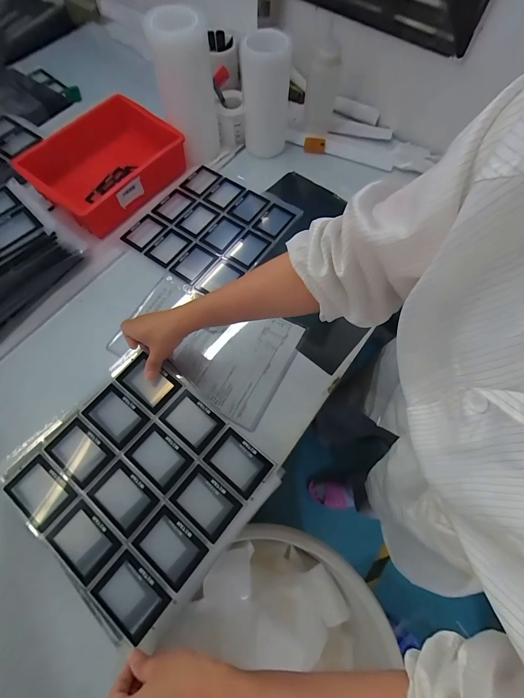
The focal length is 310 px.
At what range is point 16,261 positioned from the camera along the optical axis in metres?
0.534

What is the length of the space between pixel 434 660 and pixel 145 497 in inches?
13.94

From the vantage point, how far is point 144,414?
475 millimetres

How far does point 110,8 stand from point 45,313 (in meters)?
1.190

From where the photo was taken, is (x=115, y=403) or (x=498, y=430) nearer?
(x=498, y=430)

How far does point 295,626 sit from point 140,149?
1107 millimetres

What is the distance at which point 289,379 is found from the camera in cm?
55.0

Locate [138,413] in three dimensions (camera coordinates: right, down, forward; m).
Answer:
(-0.189, 0.099, 0.474)

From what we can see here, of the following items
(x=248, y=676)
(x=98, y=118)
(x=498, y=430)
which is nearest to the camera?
(x=498, y=430)

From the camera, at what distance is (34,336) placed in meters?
0.576

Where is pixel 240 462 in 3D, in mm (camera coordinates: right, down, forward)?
(-31, 166, 452)

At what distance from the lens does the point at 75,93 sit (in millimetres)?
851

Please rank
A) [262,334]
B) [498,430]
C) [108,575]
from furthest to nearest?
[262,334]
[108,575]
[498,430]

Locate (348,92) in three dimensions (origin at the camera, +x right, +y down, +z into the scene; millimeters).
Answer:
(207, -617, 742)

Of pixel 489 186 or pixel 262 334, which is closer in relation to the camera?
pixel 489 186

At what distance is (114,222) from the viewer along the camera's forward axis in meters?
0.674

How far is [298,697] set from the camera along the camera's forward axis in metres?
0.280

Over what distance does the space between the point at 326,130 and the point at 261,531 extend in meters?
0.960

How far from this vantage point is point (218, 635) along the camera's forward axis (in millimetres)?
620

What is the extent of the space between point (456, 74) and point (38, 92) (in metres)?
1.070

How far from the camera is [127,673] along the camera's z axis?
34.6cm

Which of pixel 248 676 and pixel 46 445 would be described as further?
pixel 46 445

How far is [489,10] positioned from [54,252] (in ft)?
2.758
